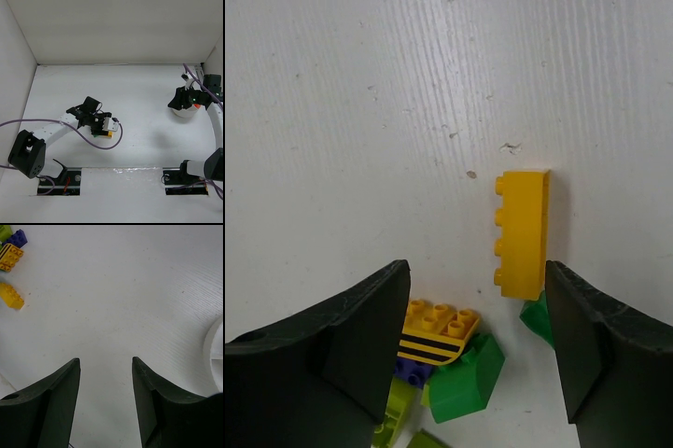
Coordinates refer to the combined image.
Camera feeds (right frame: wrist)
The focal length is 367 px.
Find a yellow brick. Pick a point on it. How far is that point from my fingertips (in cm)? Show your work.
Where the fingertips would meet: pixel (474, 269), depth ≈ 14.9 cm
Yellow brick: pixel (522, 233), depth ≈ 17.7 cm
Forward = object depth − fingertip depth = 17.7 − 14.9 = 2.8 cm
Right of the fingertips ≈ 2.2 cm
Down from the fingertips ≈ -1.4 cm
Total distance = √(forward² + right² + down²) = √(2.8² + 2.2² + (-1.4)²) = 3.8 cm
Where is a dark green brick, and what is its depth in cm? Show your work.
Pixel: (463, 378)
Opposite edges: (432, 413), (502, 353)
Size in the image = √((502 − 432)² + (413 − 353)²) = 92 px
Real size ≈ 5.3 cm
Depth = focal length × real size ÷ size in the image = 367 × 5.3 ÷ 92 = 21.1 cm
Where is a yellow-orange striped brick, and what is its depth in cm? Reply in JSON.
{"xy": [435, 334], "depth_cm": 20.1}
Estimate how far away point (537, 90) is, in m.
0.191
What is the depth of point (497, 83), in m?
0.195
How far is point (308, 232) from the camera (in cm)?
24.6
